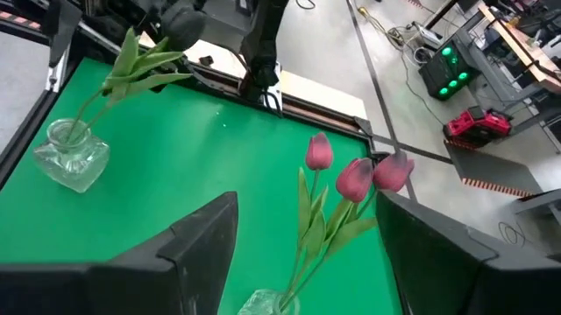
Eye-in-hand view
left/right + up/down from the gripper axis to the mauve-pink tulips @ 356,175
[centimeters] Right by 7.0 cm, then down by 6.9 cm
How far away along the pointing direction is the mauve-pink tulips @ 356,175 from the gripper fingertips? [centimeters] 17.6 cm
